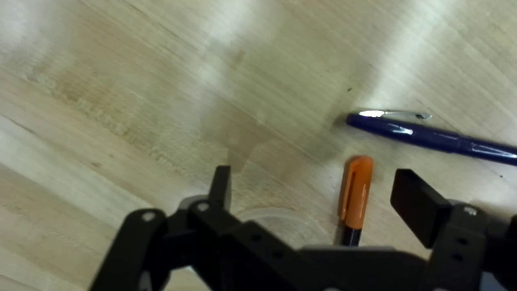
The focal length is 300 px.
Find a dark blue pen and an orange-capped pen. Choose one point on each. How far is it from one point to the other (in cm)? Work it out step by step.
Dark blue pen: pixel (436, 139), depth ≈ 15.6 cm
Orange-capped pen: pixel (357, 194), depth ≈ 17.0 cm
Difference across the image ≈ 4.8 cm
Depth difference = 17.0 − 15.6 = 1.4 cm
Straight-line distance = √(difference across the image² + depth difference²) = √(4.8² + 1.4²) = 5.0 cm
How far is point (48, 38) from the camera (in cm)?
15.3
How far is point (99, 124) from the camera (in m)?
0.165
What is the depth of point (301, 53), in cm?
15.5
